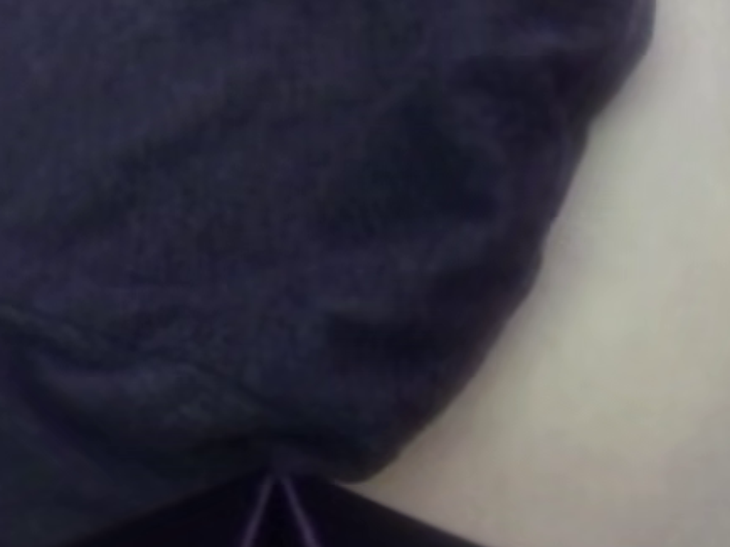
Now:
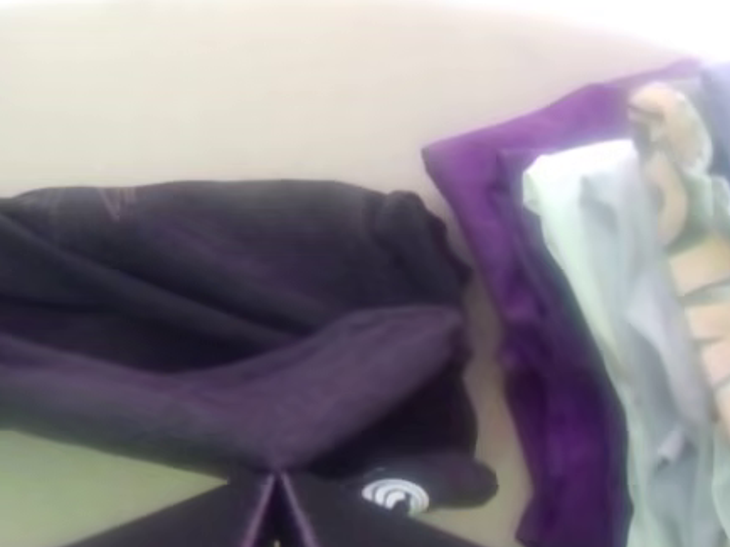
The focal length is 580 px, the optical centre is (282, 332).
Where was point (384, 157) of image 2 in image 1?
out of view
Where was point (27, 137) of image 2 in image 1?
out of view
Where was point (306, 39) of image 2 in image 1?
out of view
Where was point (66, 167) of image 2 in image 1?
out of view
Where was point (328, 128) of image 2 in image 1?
out of view
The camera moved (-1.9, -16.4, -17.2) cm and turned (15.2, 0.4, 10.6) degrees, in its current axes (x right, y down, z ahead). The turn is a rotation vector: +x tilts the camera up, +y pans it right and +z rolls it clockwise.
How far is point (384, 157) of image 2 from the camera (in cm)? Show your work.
In image 1: out of view, so can't triangulate
Depth by eye ≈ 34.1 cm
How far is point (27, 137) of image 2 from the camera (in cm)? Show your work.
In image 1: out of view, so can't triangulate
Depth by eye ≈ 40.9 cm
